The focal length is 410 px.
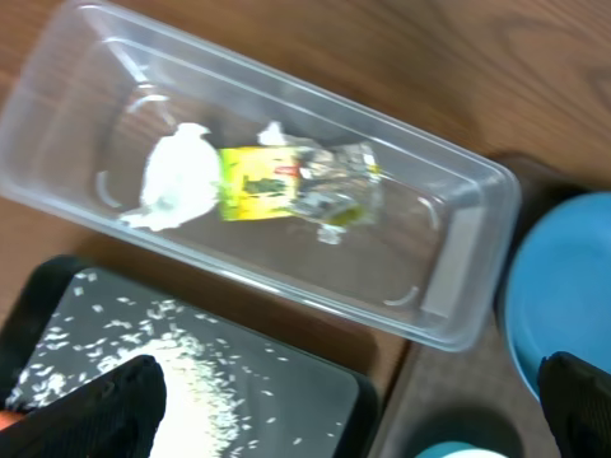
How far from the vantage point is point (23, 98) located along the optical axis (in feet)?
0.857

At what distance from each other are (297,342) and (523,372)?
0.189m

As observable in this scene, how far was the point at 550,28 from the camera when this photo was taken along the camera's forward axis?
39.6cm

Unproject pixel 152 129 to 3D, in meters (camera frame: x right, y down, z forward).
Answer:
(-0.128, -0.084, 0.363)

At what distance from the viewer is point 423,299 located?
13.93 inches

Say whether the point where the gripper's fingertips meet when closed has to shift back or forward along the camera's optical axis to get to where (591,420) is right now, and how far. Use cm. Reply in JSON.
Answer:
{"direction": "back", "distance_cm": 2.3}

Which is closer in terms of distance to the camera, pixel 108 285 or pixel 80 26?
pixel 80 26

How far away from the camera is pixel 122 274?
34.9 centimetres

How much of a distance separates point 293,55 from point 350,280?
210 millimetres

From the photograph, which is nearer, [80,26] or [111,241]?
[80,26]

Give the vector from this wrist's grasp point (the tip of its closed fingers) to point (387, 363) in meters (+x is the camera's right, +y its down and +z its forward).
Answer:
(0.063, 0.083, 0.259)

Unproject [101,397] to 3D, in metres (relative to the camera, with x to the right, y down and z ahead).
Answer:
(-0.036, 0.030, 0.078)

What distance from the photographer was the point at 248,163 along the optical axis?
1.070 ft

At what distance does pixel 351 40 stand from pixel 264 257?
0.217 metres

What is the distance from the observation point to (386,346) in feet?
1.163

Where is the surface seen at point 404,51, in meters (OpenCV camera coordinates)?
(0.094, -0.169, 0.384)

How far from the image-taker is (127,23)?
0.273 meters

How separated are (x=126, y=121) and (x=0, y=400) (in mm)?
232

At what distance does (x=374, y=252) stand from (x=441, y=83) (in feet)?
0.575

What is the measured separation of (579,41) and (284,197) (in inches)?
13.95

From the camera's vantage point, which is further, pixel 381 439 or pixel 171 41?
pixel 381 439

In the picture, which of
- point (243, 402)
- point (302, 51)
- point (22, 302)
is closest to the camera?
point (22, 302)

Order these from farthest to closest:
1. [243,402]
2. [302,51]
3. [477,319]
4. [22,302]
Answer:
1. [302,51]
2. [243,402]
3. [22,302]
4. [477,319]

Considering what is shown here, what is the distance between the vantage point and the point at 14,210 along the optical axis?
35.1 centimetres

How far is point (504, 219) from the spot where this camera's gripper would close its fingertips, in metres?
0.222

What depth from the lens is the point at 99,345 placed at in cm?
34.0

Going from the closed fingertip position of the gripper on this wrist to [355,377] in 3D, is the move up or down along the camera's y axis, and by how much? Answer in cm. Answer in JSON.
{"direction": "down", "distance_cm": 9.1}
